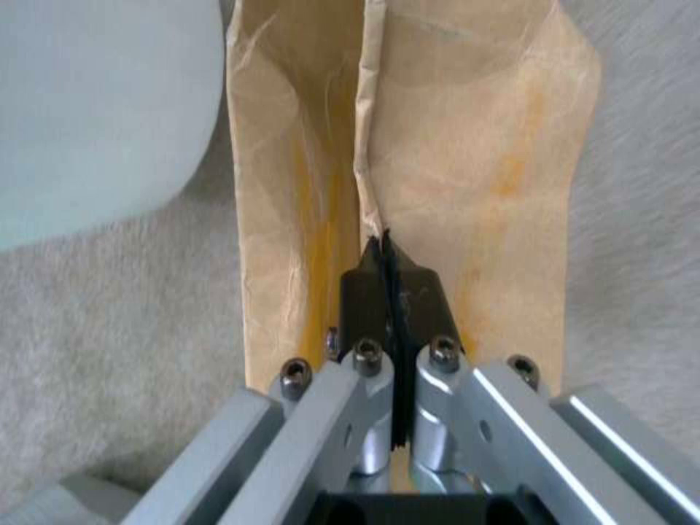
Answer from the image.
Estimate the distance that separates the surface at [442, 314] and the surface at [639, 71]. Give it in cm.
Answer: 24.5 centimeters
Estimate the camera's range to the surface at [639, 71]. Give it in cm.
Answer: 24.2 centimeters, roughly.
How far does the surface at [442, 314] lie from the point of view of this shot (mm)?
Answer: Looks like 105 millimeters.
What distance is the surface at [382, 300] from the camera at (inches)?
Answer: Around 4.4 inches.
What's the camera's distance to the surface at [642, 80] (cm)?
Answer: Around 24.2 centimeters.
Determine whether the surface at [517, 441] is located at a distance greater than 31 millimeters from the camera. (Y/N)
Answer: Y
